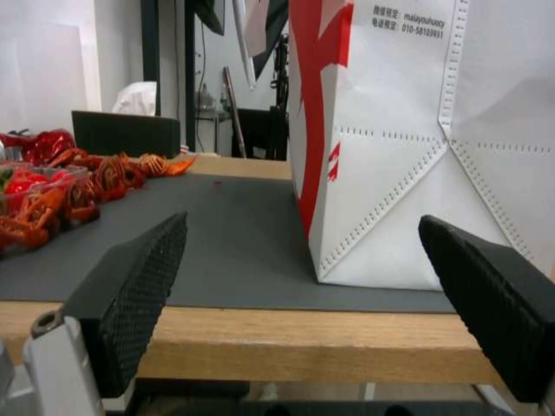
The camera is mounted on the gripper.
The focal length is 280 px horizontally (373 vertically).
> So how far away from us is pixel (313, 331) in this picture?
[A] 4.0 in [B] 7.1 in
[B] 7.1 in
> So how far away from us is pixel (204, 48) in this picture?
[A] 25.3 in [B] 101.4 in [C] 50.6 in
[B] 101.4 in
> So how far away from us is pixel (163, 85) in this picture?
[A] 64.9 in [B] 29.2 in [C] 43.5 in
[C] 43.5 in
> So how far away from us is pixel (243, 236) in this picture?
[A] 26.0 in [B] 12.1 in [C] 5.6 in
[B] 12.1 in
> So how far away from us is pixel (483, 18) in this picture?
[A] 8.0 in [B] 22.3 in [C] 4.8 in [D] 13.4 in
[A] 8.0 in
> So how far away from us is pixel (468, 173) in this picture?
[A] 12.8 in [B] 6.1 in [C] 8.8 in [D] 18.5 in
[C] 8.8 in
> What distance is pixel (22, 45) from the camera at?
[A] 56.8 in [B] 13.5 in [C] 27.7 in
[C] 27.7 in
